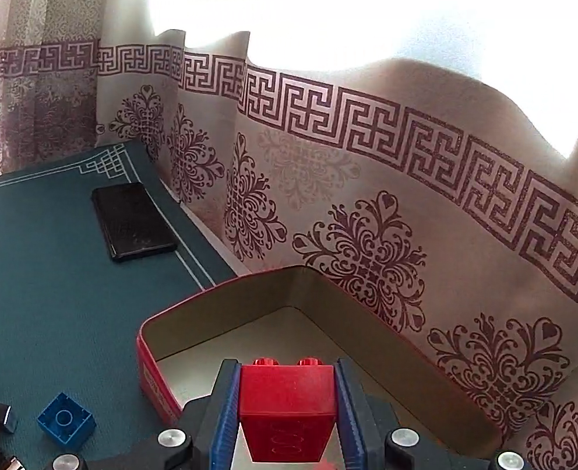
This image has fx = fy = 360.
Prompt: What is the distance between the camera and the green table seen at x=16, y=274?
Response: 301 millimetres from the camera.

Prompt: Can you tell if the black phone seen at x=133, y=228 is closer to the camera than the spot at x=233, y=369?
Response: No.

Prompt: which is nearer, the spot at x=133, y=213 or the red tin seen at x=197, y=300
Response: The red tin seen at x=197, y=300.

